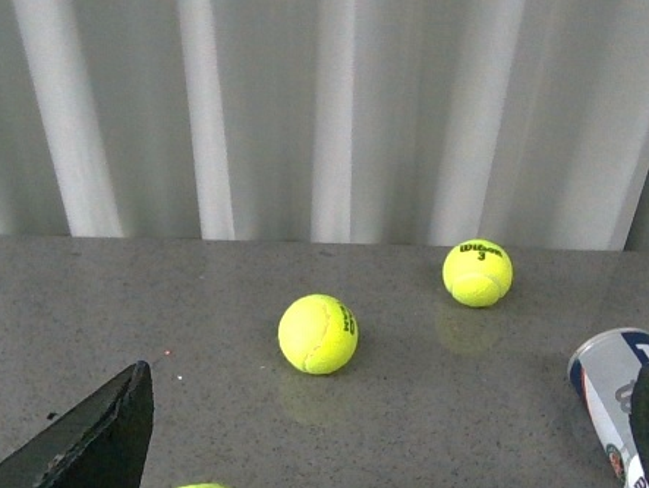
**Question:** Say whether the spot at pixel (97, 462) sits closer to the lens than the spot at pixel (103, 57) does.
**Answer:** yep

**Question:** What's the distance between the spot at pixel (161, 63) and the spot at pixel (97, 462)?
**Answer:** 60.0 cm

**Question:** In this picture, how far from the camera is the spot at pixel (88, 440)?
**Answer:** 7.7 cm

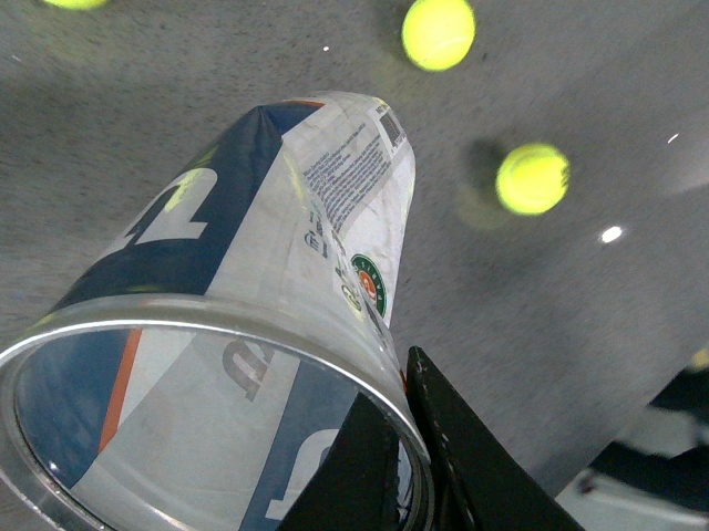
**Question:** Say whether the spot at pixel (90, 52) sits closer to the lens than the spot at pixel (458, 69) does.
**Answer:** yep

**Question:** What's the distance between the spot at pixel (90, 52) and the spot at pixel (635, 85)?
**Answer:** 60.4 cm

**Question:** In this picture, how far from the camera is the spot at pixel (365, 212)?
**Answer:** 14.7 cm

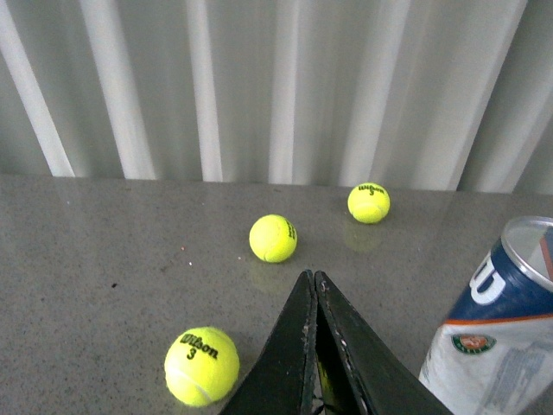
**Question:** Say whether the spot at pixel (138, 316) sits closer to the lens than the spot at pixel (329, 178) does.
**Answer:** yep

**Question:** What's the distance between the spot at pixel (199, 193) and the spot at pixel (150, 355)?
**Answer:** 34.3 cm

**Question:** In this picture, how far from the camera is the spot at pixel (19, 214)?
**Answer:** 56.5 cm

